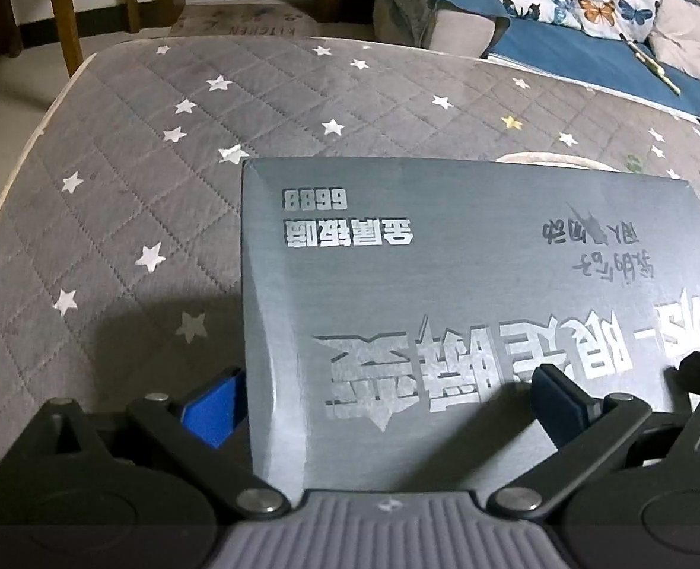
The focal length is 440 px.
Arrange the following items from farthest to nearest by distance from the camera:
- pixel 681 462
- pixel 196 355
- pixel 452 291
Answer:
pixel 196 355 > pixel 452 291 > pixel 681 462

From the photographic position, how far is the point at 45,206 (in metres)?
0.326

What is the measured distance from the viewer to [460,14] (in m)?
1.059

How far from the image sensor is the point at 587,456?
0.069 metres

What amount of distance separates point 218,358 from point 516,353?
0.194 meters

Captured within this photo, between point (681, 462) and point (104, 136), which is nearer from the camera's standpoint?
point (681, 462)

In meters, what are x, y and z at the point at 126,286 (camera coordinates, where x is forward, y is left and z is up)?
(0.298, 0.164, -0.002)

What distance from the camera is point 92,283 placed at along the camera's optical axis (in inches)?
11.61

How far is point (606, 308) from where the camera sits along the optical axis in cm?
17.0

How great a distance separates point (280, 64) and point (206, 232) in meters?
0.256

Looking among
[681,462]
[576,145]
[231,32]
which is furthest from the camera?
[231,32]

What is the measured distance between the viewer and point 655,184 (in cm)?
20.6

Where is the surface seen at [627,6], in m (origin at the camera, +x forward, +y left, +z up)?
(1.475, -1.256, 1.299)

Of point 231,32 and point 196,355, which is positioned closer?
point 196,355

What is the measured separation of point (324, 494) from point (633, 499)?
0.049 metres

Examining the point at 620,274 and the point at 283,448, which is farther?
the point at 620,274

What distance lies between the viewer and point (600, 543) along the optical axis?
47 mm

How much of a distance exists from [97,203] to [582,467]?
0.384 m

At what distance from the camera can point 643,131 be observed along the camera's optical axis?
0.522 m

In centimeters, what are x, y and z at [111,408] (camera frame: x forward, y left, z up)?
(25.0, 15.5, -7.9)

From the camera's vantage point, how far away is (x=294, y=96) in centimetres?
43.8

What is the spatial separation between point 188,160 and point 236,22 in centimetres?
182.8

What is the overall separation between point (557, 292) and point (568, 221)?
39mm
